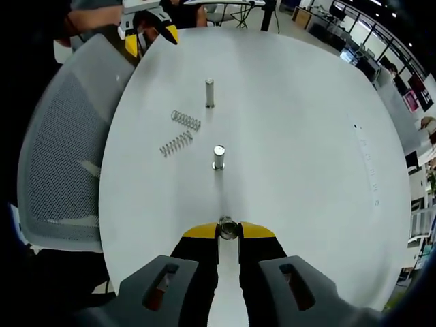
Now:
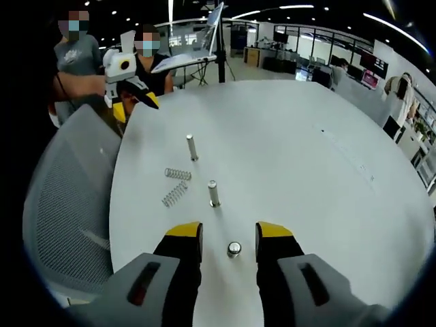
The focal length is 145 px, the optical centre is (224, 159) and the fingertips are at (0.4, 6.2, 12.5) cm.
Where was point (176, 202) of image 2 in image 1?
[176, 153]
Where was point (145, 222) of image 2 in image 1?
[138, 169]
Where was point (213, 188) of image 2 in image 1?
[220, 155]
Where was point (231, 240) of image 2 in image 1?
[226, 210]
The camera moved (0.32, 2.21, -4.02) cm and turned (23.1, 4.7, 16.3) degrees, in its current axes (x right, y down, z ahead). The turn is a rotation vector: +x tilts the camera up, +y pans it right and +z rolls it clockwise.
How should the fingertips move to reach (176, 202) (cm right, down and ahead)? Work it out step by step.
Same point in image 1: (176, 153)
Lens distortion: too large to triangulate
Estimated depth ≈ 22.6 cm
Right of the camera ≈ -8.0 cm
Down from the camera ≈ 7.2 cm
From the fingertips = (right, down, depth) − fingertips = (-8.0, 7.2, 22.6) − (0.4, 6.2, 12.5) = (-8.4, 1.0, 10.1) cm
Is that point where the fingertips would close? no
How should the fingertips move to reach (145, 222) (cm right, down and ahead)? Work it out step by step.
Same point in image 1: (138, 169)
Lens distortion: too large to triangulate
Estimated depth ≈ 19.7 cm
Right of the camera ≈ -13.2 cm
Down from the camera ≈ 10.4 cm
From the fingertips = (right, down, depth) − fingertips = (-13.2, 10.4, 19.7) − (0.4, 6.2, 12.5) = (-13.6, 4.2, 7.2) cm
Is that point where the fingertips would close? no
